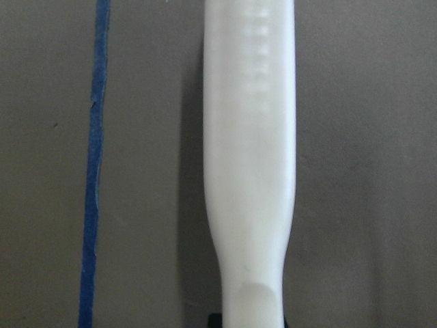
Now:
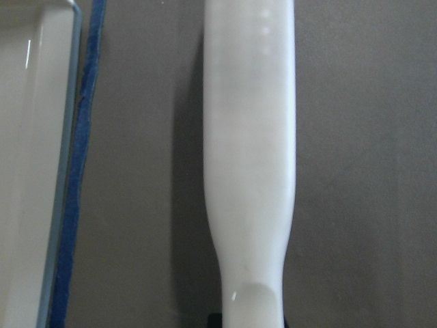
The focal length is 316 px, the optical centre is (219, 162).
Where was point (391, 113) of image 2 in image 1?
[400, 110]
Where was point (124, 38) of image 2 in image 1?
[130, 41]
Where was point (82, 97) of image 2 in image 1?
[93, 102]
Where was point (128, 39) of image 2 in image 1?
[134, 41]
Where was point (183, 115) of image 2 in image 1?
[191, 118]
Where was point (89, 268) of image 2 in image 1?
[110, 264]
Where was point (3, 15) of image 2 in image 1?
[10, 21]
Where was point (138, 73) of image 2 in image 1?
[145, 77]
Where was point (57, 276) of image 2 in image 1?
[83, 271]
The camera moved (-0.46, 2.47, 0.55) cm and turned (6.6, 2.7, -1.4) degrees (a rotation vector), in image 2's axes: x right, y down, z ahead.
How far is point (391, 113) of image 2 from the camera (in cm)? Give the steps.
In image 1: (400, 110)
Lens distortion: small
Corrected for the turn = (400, 110) rotated by (-6.6, -2.7, 1.4) degrees = (380, 152)
Shift in y = 152 - 113 = 39 px
Pixels from centre = 152 - 162 = -10 px
Depth = (focal length · move down - pixels from centre · move ahead) / shift = (316 · 2.47 - (-10) · 0.55) / 39 = (780.52 - (-5.5)) / 39 = 786.02 / 39 = 20.2 cm
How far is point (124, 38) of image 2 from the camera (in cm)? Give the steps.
In image 1: (130, 41)
Lens distortion: small
Corrected for the turn = (130, 41) rotated by (-6.6, -2.7, 1.4) degrees = (120, 78)
Shift in y = 78 - 38 = 40 px
Pixels from centre = 78 - 162 = -84 px
Depth = (focal length · move down - pixels from centre · move ahead) / shift = (316 · 2.47 - (-84) · 0.55) / 40 = (780.52 - (-46.2)) / 40 = 826.72 / 40 = 20.7 cm
